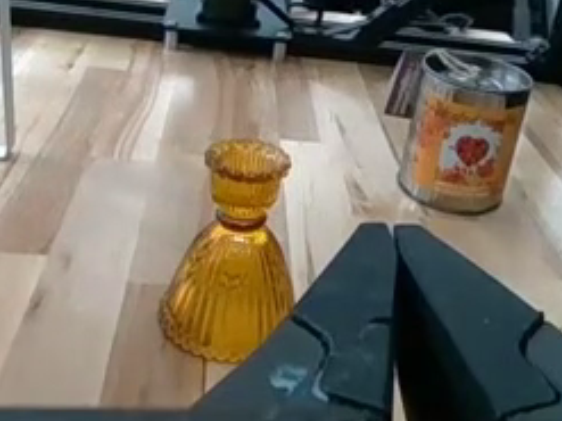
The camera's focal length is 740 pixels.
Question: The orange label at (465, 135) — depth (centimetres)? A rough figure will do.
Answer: The orange label at (465, 135) sits about 49 centimetres away.

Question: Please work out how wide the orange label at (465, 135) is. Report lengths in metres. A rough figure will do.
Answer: Looks like 0.06 metres.

